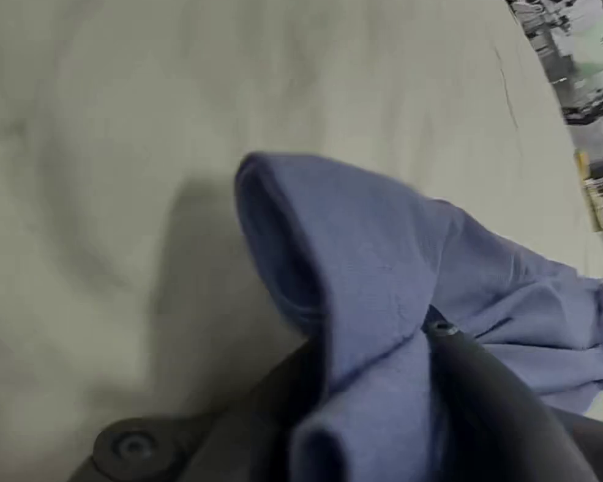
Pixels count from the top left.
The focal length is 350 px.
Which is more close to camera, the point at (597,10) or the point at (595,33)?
The point at (595,33)
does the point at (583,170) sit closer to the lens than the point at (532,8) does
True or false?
True
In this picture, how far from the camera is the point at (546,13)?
Roughly 3.19 m
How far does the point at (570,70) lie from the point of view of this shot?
Roughly 3.64 m
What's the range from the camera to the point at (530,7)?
Roughly 3.23 m
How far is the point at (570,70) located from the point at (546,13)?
Roughly 1.04 m
